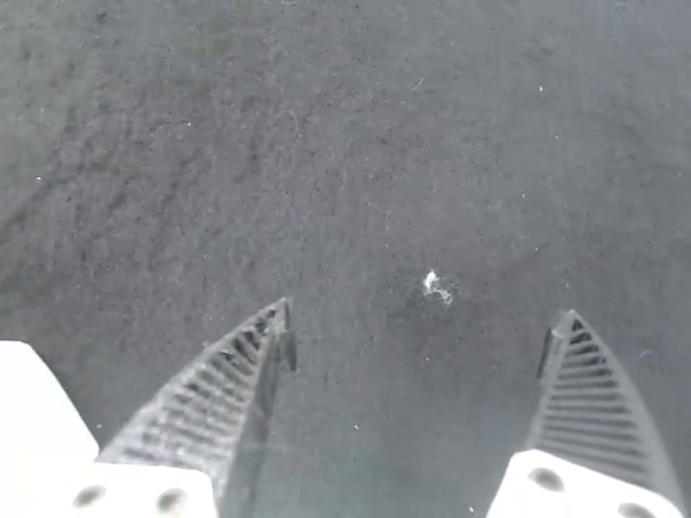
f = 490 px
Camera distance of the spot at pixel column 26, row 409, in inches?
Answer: about 6.4 inches
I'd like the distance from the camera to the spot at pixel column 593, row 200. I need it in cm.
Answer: about 18.7 centimetres
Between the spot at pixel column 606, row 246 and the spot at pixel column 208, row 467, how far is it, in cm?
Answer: about 16.4 centimetres
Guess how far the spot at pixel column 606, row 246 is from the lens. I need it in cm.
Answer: about 18.4 centimetres
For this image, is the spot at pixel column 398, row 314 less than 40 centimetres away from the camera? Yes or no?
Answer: yes
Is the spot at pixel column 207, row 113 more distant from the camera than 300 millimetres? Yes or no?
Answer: no
